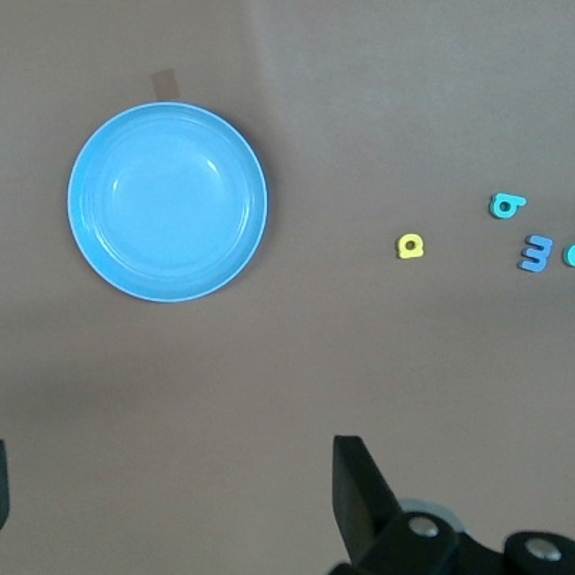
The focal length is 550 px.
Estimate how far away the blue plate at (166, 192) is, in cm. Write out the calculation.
Physical size ≈ 19.8 cm
Opposite edges: (167, 102), (167, 301)
Apparent size = 301 - 102 = 199 px
Distance from the camera = focal length * physical size / apparent size = 550 * 19.8 / 199 = 54.7 cm
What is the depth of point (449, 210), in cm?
56.6
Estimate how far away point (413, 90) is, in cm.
55.3
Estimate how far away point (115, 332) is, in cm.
58.3
